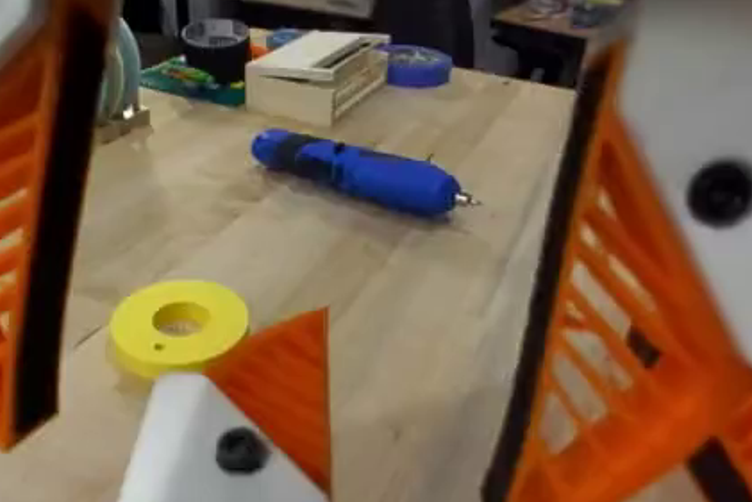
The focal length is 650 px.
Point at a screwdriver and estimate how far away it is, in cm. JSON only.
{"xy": [408, 184], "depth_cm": 56.5}
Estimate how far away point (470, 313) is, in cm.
47.3
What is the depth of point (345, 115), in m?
0.774
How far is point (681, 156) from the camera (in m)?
0.122
